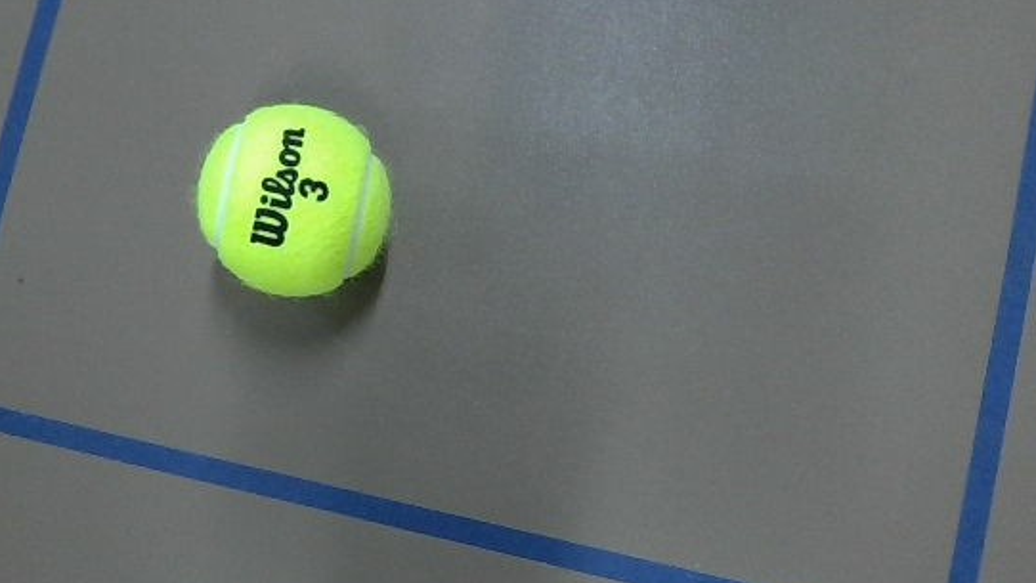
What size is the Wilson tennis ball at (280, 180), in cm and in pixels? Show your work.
True size ~ 6.4 cm
Endpoints: (241, 121), (345, 277)
Size in pixels = sqrt((345 - 241)**2 + (277 - 121)**2) = 187 px
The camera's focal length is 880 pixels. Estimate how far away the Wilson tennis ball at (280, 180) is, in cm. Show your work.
Distance = focal length * true size / size in pixels = 880 * 6.4 / 187 = 30.1 cm
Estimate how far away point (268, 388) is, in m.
0.35
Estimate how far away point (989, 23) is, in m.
0.34
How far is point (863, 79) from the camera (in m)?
0.34
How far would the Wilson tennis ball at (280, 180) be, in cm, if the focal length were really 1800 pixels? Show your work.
Distance = focal length * true size / size in pixels = 1800 * 6.4 / 187 = 61.6 cm
